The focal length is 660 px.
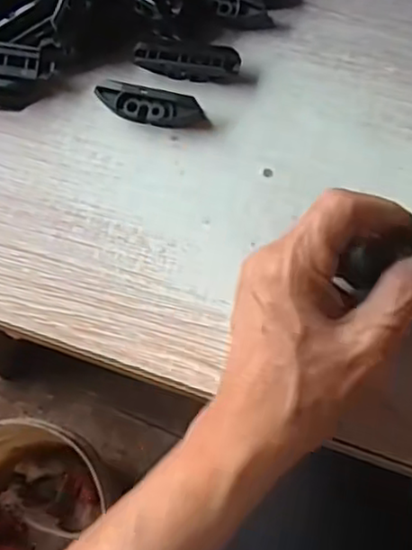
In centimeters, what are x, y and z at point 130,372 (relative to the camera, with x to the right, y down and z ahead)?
(-4.2, 5.3, 37.4)

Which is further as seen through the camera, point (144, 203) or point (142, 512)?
point (144, 203)

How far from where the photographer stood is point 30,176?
423mm

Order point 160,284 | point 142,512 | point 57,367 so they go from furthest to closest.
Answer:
point 57,367
point 160,284
point 142,512

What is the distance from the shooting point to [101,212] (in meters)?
0.410

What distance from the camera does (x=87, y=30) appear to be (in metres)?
0.429

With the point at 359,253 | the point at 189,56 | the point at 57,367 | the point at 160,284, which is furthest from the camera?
the point at 57,367

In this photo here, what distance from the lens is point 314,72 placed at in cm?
42.8

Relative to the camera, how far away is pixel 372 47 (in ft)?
1.418

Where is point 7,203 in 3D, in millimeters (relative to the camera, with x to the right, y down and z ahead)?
(-126, -45, 415)

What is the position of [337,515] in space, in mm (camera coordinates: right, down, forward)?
(91, 164, 483)

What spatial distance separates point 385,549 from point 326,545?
0.135 feet

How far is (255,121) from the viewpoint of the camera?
16.53 inches

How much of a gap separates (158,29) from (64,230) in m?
0.159

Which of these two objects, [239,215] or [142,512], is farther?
[239,215]

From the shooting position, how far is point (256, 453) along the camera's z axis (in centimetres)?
29.4

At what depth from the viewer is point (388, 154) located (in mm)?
404

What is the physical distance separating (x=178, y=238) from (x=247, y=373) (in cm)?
11.9

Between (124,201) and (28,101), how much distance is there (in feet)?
0.345

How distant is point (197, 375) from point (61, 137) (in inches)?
7.16

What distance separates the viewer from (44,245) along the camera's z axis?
1.325 ft

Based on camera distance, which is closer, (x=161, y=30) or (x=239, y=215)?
(x=239, y=215)

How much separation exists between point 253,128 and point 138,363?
16.4 centimetres
